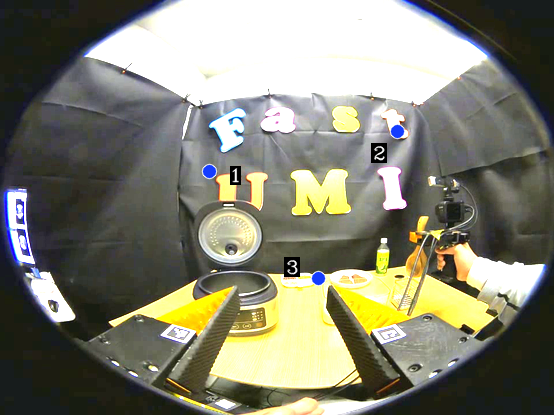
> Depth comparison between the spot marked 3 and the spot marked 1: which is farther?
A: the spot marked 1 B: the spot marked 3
A
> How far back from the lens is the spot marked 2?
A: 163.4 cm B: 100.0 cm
B
